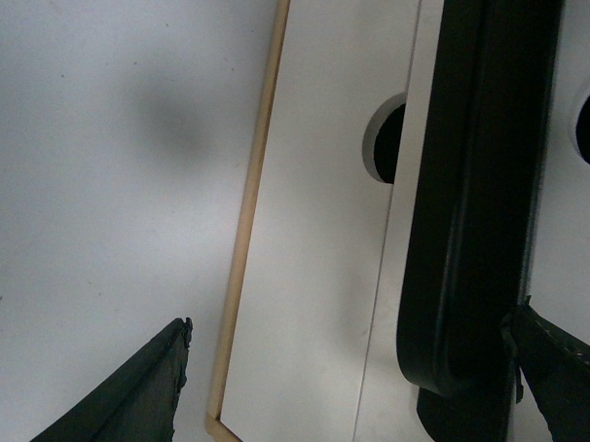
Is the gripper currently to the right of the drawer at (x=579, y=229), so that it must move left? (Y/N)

N

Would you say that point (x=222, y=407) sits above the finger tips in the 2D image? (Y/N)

N

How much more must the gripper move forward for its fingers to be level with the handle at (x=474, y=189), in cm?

1.9 cm

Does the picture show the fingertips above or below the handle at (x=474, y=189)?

below

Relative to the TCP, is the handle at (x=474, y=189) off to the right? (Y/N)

Y

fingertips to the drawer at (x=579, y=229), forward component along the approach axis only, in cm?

1.8 cm

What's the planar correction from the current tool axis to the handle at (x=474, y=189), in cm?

3.8 cm to the right; 2.9 cm up

